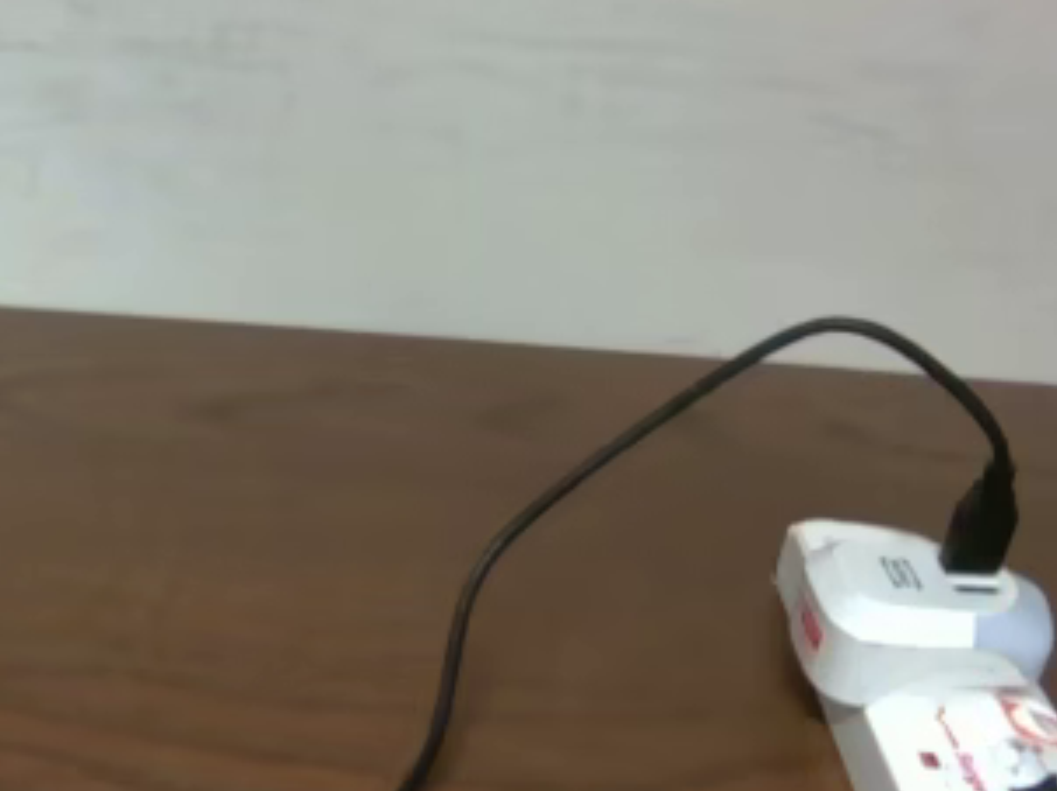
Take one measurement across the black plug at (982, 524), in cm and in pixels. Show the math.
True size: about 3.4 cm
Endpoints: (966, 573), (1002, 464)
Size in the image = sqrt((1002 - 966)^2 + (573 - 464)^2) = 115 px
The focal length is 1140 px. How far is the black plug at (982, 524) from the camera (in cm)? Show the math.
Depth = focal length * true size / size in the image = 1140 * 3.4 / 115 = 33.7 cm
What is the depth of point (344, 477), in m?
0.483
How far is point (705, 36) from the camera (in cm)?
52.6
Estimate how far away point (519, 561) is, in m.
0.435
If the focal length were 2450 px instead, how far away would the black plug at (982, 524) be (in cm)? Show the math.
Depth = focal length * true size / size in the image = 2450 * 3.4 / 115 = 72.4 cm
